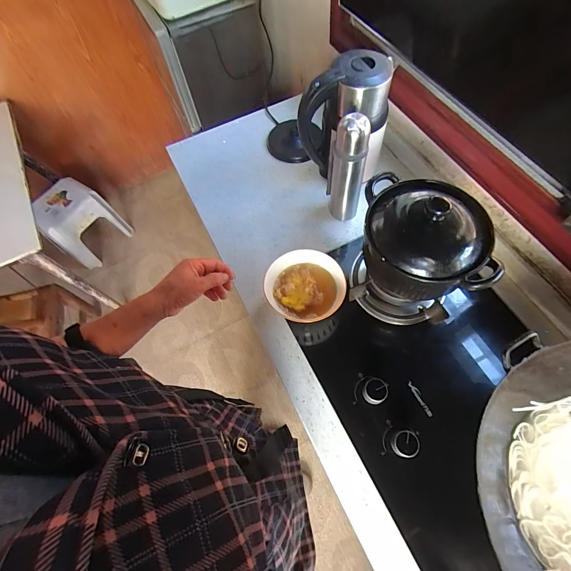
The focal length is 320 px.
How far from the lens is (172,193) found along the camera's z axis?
1705mm

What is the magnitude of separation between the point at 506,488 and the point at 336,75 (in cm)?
71.8

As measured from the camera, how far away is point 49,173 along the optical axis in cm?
140.8

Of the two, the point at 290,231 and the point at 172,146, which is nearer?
the point at 290,231

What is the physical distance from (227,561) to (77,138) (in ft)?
5.634

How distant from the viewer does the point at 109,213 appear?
1452 mm

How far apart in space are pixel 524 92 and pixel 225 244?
0.674 m

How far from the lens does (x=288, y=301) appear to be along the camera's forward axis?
0.630m

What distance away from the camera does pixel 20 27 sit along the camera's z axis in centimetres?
105.2

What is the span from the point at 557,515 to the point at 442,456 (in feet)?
0.738

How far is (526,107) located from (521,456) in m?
0.641

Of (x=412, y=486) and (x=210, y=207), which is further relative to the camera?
(x=210, y=207)

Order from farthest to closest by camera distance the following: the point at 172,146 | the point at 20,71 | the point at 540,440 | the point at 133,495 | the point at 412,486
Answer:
the point at 20,71, the point at 172,146, the point at 412,486, the point at 540,440, the point at 133,495

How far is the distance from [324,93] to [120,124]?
1241 millimetres

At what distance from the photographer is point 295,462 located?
555 millimetres

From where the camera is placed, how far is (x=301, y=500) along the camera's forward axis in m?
0.523

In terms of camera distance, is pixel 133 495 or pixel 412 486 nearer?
pixel 133 495

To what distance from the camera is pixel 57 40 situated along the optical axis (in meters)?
1.124

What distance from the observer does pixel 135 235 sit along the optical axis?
1.630 meters

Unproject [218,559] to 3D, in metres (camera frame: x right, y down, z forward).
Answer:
(-0.046, 0.189, 0.217)

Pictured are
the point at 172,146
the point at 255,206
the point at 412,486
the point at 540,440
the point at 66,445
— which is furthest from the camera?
the point at 172,146

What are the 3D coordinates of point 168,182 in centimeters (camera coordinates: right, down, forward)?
(-60.5, -53.4, 171.8)

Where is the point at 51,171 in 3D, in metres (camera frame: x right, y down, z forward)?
(-1.008, -0.491, 1.439)
